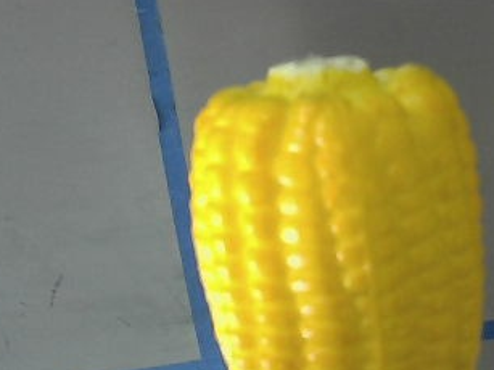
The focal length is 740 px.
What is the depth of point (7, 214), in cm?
35.7
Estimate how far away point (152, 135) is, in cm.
34.7
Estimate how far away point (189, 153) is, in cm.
34.7
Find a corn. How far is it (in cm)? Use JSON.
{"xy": [337, 203], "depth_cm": 10.7}
